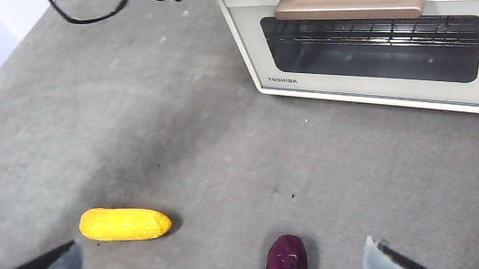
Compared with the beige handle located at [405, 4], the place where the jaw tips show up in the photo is lower.
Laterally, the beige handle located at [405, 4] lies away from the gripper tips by 0.146 m to the right.
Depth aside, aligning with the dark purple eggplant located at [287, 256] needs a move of 0.061 m to the right and 0.163 m down.
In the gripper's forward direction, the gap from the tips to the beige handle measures 0.253 m.
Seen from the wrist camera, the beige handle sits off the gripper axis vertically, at 0.078 m up.
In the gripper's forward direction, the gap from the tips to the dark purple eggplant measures 0.247 m.
